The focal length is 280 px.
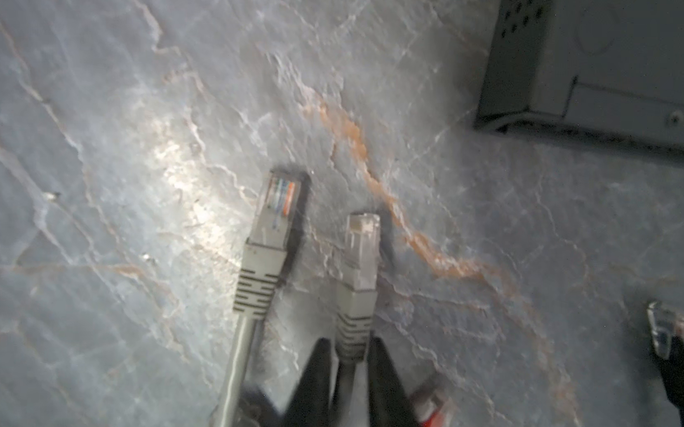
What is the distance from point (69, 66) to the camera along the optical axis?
0.083 metres

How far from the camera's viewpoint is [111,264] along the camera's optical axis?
0.099 m

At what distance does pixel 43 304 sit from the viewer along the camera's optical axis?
0.333ft

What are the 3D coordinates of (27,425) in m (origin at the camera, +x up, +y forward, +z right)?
(-0.075, 0.113, -0.119)

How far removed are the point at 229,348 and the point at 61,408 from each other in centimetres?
6.7

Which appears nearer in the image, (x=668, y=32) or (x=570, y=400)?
(x=668, y=32)

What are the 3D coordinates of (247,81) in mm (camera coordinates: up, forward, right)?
(40, 87, -30)

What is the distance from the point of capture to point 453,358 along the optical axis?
115 millimetres

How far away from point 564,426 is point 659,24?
0.484 feet

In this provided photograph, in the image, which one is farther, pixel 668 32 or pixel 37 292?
pixel 37 292

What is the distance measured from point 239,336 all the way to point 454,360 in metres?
0.084

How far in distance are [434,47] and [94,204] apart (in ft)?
0.400

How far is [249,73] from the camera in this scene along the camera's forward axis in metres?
0.086

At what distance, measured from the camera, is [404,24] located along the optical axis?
0.084 metres

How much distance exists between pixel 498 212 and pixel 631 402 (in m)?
0.110

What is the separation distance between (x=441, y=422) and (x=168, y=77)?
6.24 inches

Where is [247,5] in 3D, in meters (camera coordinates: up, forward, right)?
(0.059, 0.081, -0.029)

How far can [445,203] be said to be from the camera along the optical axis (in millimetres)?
99

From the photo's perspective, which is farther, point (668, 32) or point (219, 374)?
point (219, 374)

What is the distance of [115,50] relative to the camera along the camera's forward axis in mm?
83

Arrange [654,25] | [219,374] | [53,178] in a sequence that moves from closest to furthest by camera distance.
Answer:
[654,25]
[53,178]
[219,374]

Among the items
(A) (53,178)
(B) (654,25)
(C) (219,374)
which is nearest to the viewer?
(B) (654,25)

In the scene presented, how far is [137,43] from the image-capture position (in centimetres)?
8.3
